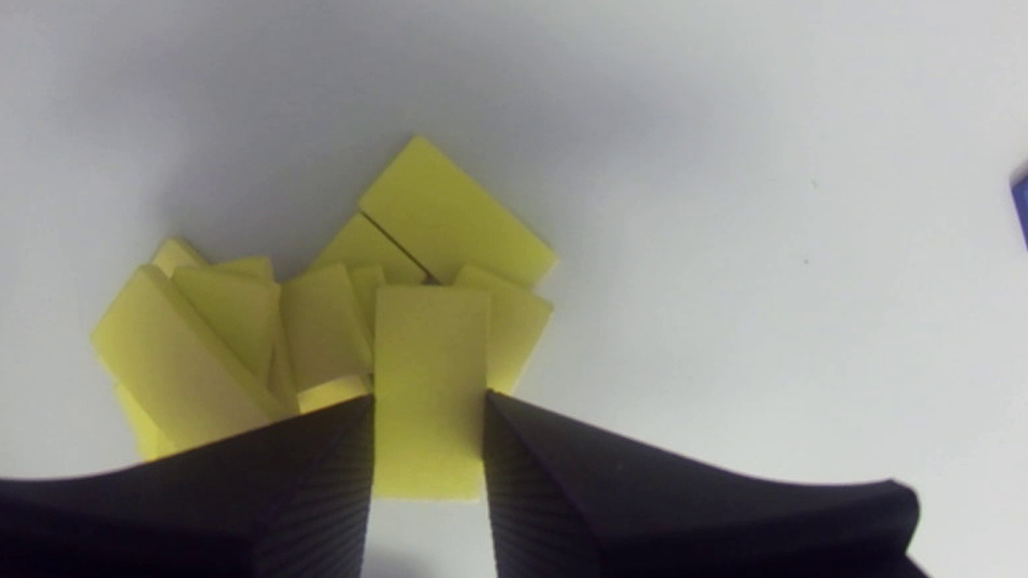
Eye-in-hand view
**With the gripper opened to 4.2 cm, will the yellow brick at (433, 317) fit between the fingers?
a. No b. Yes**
b

